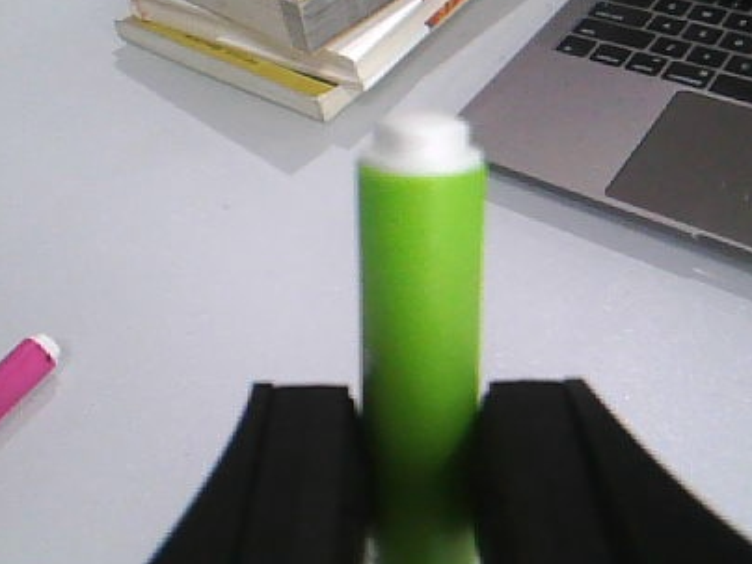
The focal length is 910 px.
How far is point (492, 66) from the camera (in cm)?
48.3
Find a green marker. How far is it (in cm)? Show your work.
Pixel: (423, 177)
Endpoints: (363, 392), (477, 392)
Span in pixels = 477 − 363 = 114 px
Physical span ≈ 1.3 cm
Depth = focal length × physical span ÷ span in pixels = 910 × 1.3 ÷ 114 = 10.4 cm
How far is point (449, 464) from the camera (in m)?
0.107
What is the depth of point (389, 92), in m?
0.474
